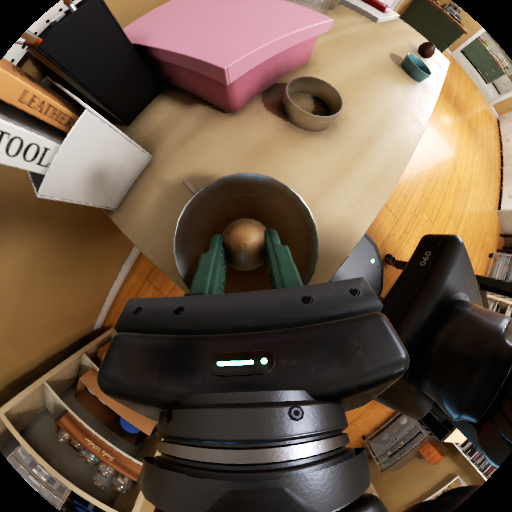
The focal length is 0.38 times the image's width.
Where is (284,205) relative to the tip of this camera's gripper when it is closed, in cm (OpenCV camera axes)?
(3.4, -3.2, 0.0)

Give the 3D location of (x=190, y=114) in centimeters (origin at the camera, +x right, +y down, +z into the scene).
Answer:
(-8.9, -19.2, 20.4)

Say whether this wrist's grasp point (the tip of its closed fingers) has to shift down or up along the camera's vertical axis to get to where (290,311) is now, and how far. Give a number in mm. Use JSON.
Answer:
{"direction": "down", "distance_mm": 32}

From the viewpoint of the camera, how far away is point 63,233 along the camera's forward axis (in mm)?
378

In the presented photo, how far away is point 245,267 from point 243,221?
3.7 cm

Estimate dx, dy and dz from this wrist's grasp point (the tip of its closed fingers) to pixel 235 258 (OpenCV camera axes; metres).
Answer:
(-0.006, 0.014, -0.020)

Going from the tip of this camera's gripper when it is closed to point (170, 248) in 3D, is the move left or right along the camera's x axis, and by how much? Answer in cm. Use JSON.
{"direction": "left", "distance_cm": 9.4}

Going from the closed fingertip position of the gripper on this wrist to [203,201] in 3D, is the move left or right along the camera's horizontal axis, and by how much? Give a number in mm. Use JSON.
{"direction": "left", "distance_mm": 36}

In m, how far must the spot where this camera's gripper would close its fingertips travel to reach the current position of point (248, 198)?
0.040

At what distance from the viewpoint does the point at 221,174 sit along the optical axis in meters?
0.213

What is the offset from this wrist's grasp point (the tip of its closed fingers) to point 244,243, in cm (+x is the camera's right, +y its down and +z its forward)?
(0.1, 0.3, -2.6)

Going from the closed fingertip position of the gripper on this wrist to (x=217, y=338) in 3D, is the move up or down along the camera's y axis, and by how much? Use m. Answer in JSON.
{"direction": "down", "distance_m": 0.039}

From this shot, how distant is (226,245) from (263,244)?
2.8 centimetres

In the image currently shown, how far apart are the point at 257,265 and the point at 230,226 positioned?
0.126 ft

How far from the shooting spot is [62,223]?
35.5 centimetres

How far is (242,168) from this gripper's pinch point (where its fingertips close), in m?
0.104

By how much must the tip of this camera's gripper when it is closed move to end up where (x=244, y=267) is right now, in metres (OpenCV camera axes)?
(0.000, 0.021, -0.008)

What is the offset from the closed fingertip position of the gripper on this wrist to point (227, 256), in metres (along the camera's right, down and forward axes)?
(-0.013, 0.012, -0.013)

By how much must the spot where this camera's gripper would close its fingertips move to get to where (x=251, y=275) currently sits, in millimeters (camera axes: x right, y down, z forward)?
(5, 31, 25)

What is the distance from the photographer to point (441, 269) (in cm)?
16.7
